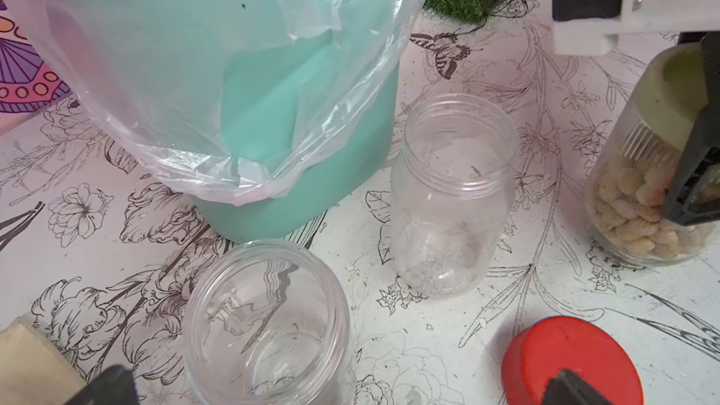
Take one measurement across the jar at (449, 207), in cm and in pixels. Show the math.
Real span: about 13.3 cm
Edge pixels: (442, 296), (460, 94)
Span in the image = sqrt((460 - 442)^2 + (296 - 94)^2) = 203 px
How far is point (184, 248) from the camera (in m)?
0.348
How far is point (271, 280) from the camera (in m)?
0.219
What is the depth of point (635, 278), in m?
0.300
